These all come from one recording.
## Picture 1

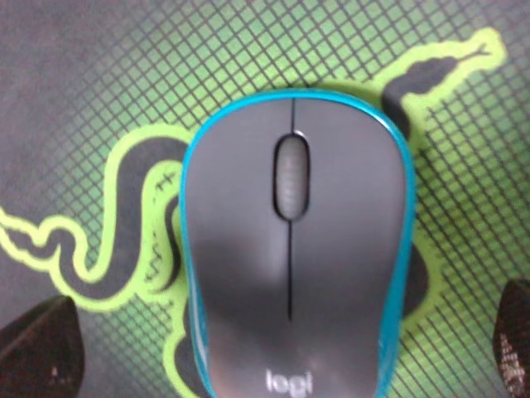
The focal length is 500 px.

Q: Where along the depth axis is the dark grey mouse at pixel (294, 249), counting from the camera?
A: around 11.4 centimetres
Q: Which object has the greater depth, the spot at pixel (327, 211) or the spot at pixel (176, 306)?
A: the spot at pixel (176, 306)
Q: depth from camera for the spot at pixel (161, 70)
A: around 13.4 centimetres
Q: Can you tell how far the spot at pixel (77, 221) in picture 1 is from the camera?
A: around 15.1 centimetres
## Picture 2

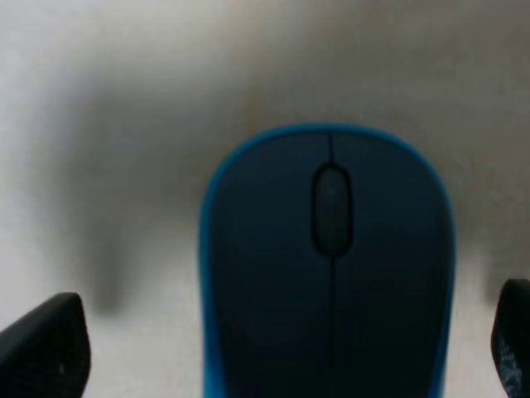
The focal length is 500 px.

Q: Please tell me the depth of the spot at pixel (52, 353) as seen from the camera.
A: around 10.5 centimetres
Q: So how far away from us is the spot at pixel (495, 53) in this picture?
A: around 12.2 centimetres
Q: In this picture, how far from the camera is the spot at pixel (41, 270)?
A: around 13.1 centimetres
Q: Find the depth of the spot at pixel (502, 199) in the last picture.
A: around 12.8 centimetres
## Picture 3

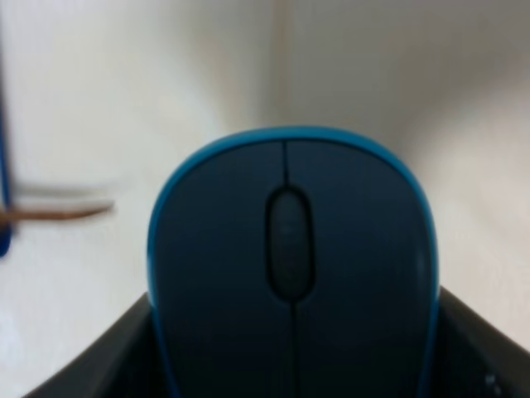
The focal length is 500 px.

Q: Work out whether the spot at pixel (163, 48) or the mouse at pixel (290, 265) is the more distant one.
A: the spot at pixel (163, 48)
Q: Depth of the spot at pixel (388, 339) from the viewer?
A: around 9.1 centimetres
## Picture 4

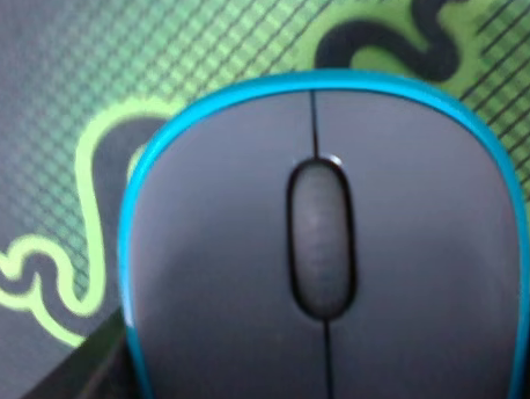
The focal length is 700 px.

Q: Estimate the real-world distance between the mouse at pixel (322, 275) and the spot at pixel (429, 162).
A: around 2.1 centimetres
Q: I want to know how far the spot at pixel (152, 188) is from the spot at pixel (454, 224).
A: around 4.2 centimetres
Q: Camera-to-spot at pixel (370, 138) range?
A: around 9.3 centimetres
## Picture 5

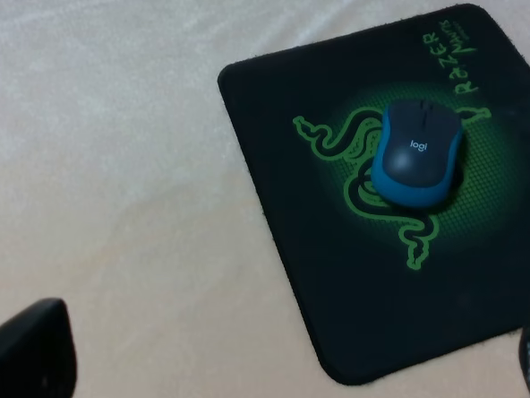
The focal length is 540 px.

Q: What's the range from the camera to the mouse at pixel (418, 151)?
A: around 36.6 centimetres
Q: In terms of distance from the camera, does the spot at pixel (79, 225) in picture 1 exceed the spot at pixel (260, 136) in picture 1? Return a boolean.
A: true
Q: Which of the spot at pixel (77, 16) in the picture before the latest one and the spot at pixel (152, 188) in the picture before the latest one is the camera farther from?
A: the spot at pixel (77, 16) in the picture before the latest one
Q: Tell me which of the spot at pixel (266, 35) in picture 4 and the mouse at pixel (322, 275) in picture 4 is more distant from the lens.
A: the spot at pixel (266, 35) in picture 4
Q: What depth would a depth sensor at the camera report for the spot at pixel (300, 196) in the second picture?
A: around 11.1 centimetres
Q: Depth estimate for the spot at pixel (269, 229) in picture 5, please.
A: around 38.4 centimetres
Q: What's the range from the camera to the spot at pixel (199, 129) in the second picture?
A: around 12.5 centimetres
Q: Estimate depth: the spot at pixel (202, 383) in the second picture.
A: around 13.7 centimetres
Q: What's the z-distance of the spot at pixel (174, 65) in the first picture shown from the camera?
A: around 13.3 centimetres
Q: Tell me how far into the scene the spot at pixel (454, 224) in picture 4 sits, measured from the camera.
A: around 9.3 centimetres
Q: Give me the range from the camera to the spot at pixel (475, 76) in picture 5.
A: around 44.4 centimetres
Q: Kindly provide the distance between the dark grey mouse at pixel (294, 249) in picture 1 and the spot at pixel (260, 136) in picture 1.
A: around 2.8 centimetres
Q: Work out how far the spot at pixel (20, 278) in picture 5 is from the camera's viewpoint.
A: around 37.3 centimetres
